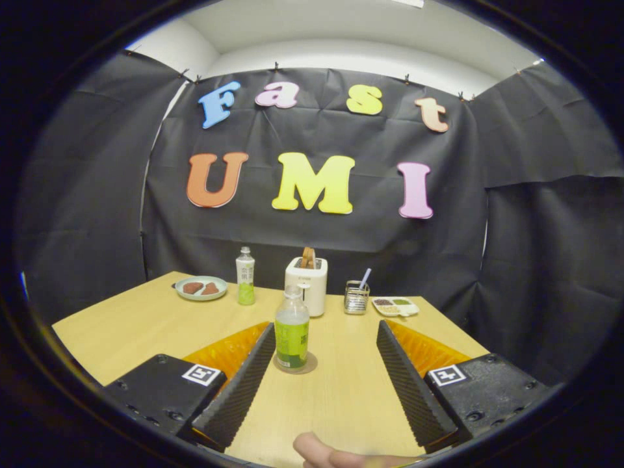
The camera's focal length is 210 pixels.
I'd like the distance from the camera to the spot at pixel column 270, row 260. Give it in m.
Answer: About 0.880 meters from the camera.
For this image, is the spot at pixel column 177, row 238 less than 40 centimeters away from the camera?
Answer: No
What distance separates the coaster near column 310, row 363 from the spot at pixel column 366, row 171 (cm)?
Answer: It's about 84.3 centimeters.
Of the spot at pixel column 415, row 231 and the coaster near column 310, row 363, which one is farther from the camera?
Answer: The spot at pixel column 415, row 231, I'd say.
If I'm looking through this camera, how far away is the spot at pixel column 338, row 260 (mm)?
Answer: 866 millimeters from the camera.
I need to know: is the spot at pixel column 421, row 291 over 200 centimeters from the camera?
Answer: No
